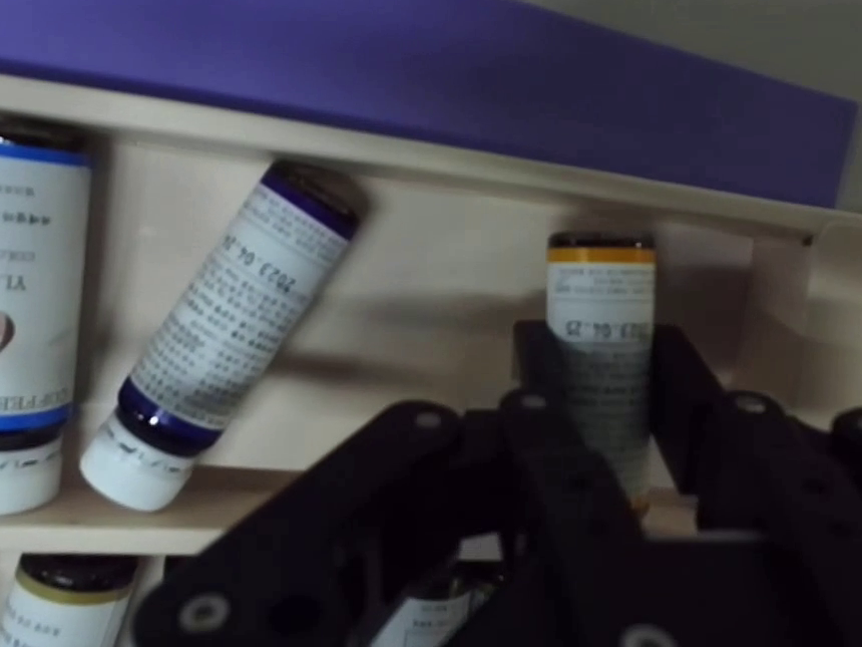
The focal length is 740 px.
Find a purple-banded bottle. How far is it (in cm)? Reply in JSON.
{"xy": [239, 301], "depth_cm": 15.3}
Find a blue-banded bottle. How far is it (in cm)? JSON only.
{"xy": [14, 276], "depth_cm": 14.2}
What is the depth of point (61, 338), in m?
0.151
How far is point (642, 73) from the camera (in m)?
0.197
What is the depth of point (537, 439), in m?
0.114
